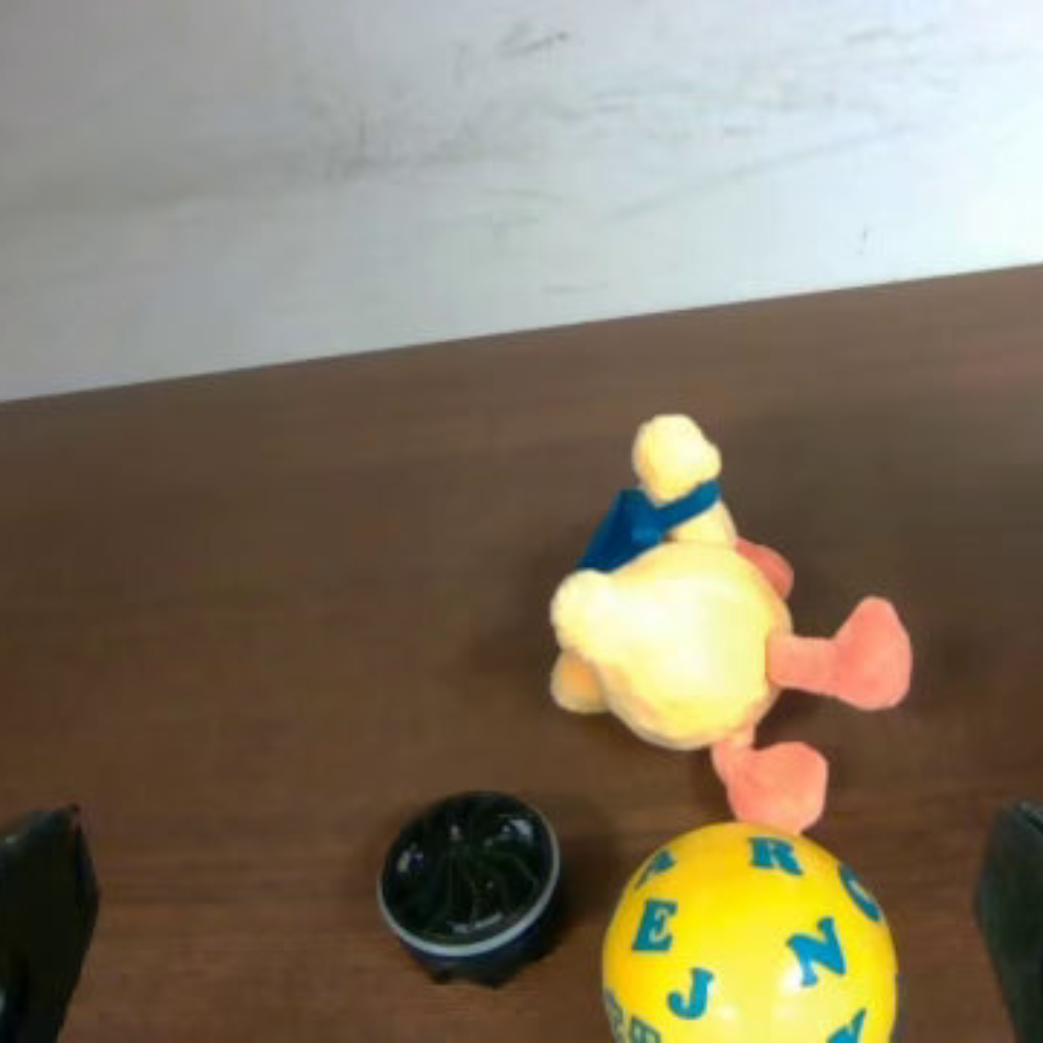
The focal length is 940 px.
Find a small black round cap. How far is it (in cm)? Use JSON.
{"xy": [470, 896], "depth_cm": 25.6}
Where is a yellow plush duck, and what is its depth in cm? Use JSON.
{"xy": [685, 653], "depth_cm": 28.5}
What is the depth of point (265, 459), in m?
0.536
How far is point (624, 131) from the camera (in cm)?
55.2
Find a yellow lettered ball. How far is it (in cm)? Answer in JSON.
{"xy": [748, 943], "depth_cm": 20.6}
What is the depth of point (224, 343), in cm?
64.1
